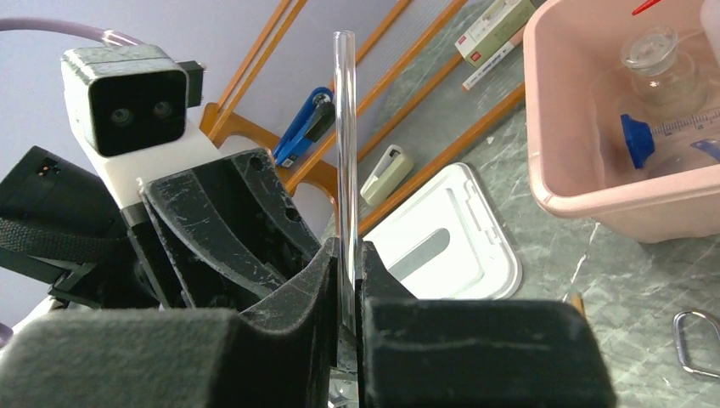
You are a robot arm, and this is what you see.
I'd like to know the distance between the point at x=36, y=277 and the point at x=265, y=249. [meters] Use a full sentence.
Measured in 3D, the distance from the point at x=36, y=277 to the point at x=265, y=249 is 0.162 m.
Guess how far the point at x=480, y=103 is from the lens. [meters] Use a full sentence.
Measured from the camera, the point at x=480, y=103 is 0.558 m away.
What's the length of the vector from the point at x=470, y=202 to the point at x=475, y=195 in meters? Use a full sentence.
The vector from the point at x=470, y=202 to the point at x=475, y=195 has a length of 0.011 m.
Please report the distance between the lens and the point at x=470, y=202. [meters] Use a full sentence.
The point at x=470, y=202 is at a depth of 0.485 m.
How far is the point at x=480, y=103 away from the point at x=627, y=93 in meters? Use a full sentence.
Going straight from the point at x=480, y=103 to the point at x=627, y=93 covers 0.223 m.
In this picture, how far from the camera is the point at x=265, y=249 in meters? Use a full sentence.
The camera sees the point at x=265, y=249 at a depth of 0.175 m.
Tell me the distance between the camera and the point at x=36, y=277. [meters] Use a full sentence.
The point at x=36, y=277 is at a depth of 0.222 m.
